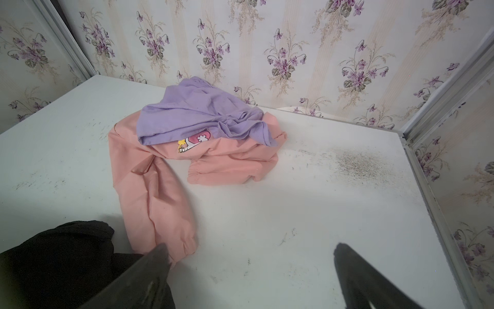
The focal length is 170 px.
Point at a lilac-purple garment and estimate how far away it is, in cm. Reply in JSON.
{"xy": [196, 106], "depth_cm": 43.1}
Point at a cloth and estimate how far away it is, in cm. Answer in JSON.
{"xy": [64, 264], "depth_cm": 24.1}
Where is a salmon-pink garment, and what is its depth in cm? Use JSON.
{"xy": [227, 161], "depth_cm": 38.0}
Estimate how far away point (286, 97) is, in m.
0.589
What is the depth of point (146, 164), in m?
0.402
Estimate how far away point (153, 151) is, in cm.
39.9
